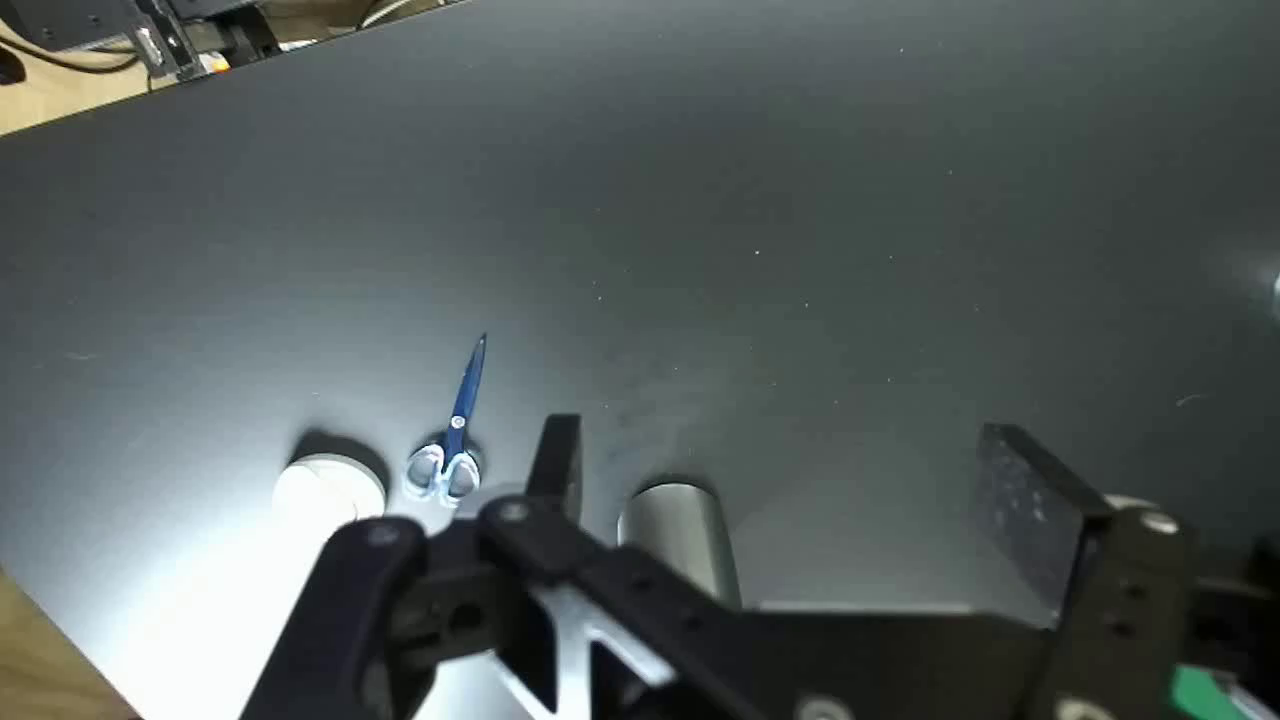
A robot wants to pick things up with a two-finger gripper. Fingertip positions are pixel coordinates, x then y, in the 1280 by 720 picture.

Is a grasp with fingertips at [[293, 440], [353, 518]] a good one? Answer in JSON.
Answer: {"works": true}

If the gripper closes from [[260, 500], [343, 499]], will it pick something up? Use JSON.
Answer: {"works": false, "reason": "finger_hits_object"}

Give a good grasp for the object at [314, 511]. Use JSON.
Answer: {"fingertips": [[295, 443], [344, 523]]}

